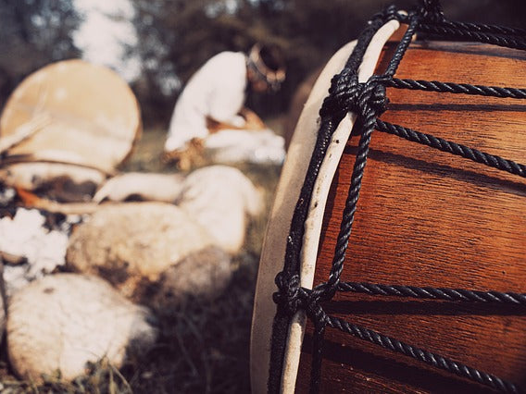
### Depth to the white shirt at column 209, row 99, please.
256 cm

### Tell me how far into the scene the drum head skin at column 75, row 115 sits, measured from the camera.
188 cm

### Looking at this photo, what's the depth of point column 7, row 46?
341 cm

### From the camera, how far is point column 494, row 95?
83 cm

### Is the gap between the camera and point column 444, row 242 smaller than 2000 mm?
Yes

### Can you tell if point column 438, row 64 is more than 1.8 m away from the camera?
No

